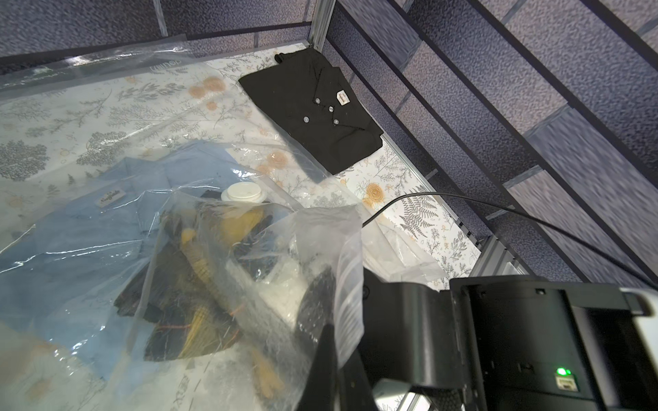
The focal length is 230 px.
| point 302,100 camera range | 52.8 cm |
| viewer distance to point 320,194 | 45.8 cm |
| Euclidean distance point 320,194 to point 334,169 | 6.5 cm |
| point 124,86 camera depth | 40.2 cm |
